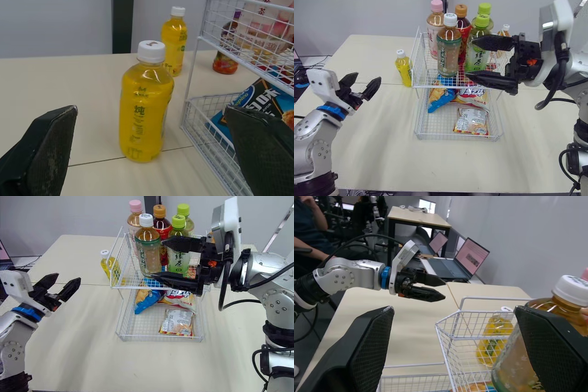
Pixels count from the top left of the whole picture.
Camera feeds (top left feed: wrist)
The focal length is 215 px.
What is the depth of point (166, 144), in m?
0.334
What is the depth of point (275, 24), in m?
0.230
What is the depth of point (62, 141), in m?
0.081
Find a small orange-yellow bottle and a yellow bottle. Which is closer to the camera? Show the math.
Small orange-yellow bottle: at (174, 40), depth ≈ 47.8 cm
Yellow bottle: at (144, 108), depth ≈ 24.6 cm
Depths: 24.6 < 47.8
Closer: yellow bottle
